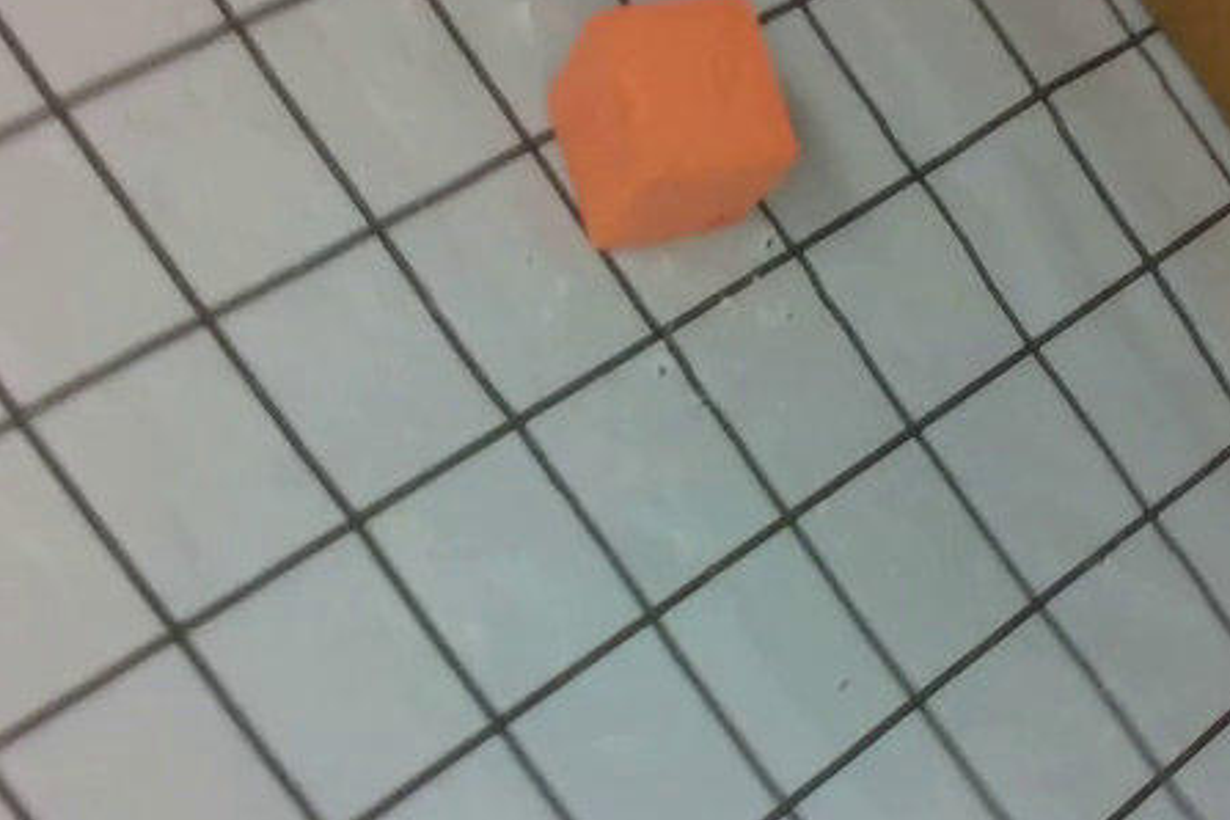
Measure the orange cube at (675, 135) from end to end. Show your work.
Real size ≈ 4.8 cm
Endpoints: (637, 7), (704, 229)
Size in pixels = √((704 - 637)² + (229 - 7)²) = 232 px
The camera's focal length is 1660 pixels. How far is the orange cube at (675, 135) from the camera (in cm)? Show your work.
Distance from the camera = focal length × real size / size in pixels = 1660 × 4.8 / 232 = 34.3 cm
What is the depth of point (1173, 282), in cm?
41.1
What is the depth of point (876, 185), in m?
0.387
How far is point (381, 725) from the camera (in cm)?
32.0
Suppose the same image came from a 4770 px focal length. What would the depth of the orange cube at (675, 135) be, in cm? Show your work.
Distance from the camera = focal length × real size / size in pixels = 4770 × 4.8 / 232 = 98.7 cm
